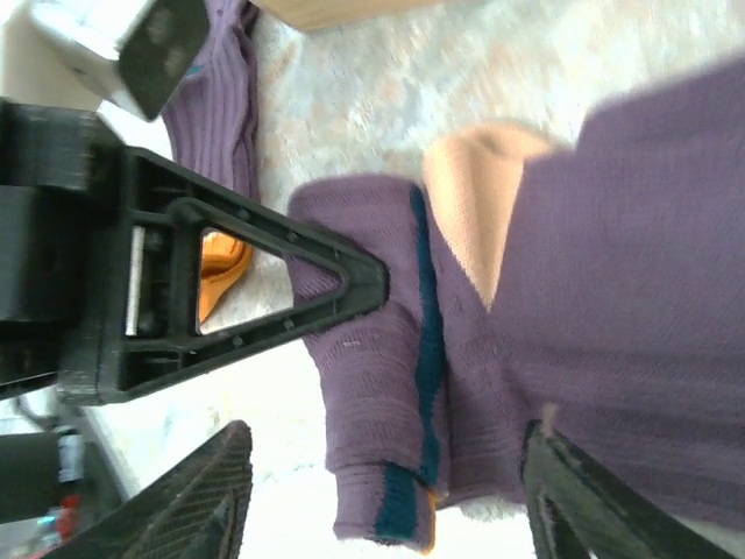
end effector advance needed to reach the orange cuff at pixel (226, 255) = 14.3 centimeters
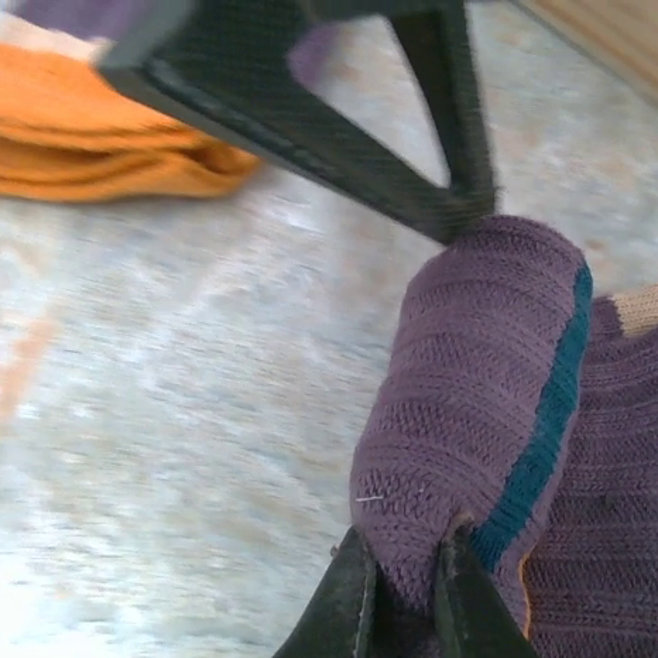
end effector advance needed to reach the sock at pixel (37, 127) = 5.5 centimeters
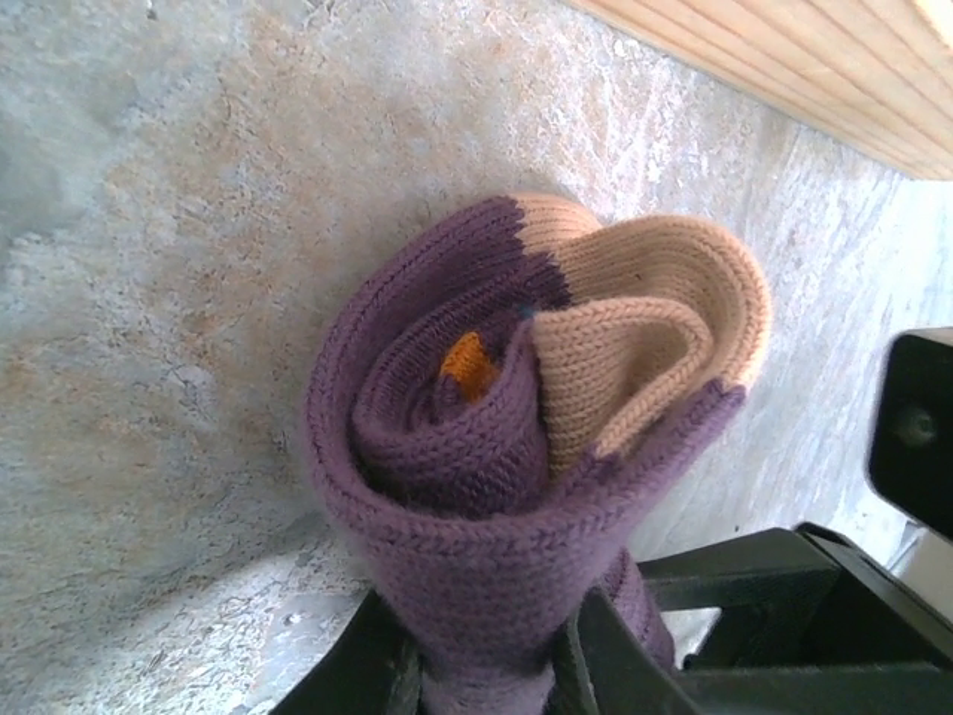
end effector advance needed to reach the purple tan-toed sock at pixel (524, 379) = 0.7 centimeters
